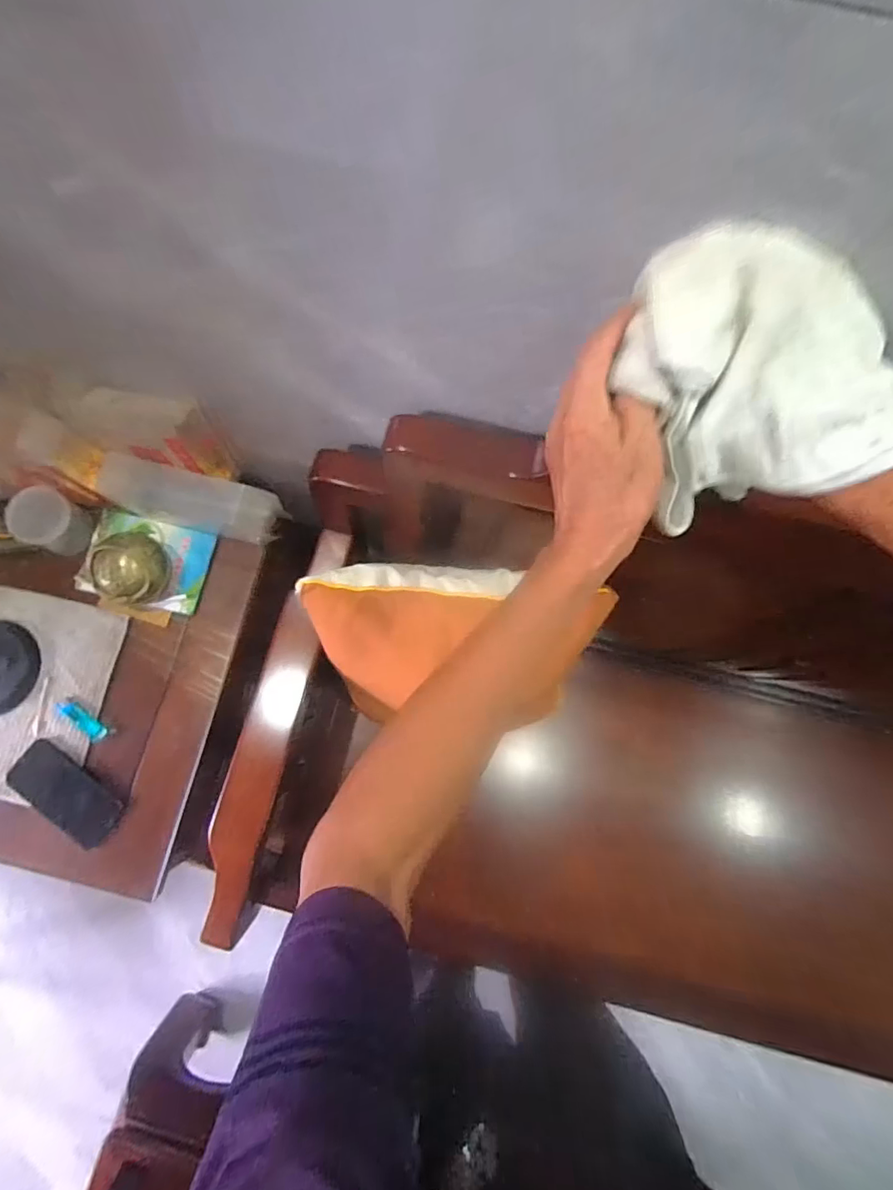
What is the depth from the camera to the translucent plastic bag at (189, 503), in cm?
74.0
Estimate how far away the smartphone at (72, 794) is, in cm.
72.9
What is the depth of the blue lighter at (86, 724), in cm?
73.6
